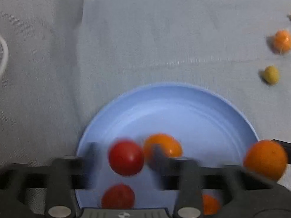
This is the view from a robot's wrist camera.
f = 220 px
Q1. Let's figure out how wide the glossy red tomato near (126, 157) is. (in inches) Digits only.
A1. 1.5

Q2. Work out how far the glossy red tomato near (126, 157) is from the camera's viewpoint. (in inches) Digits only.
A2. 8.5

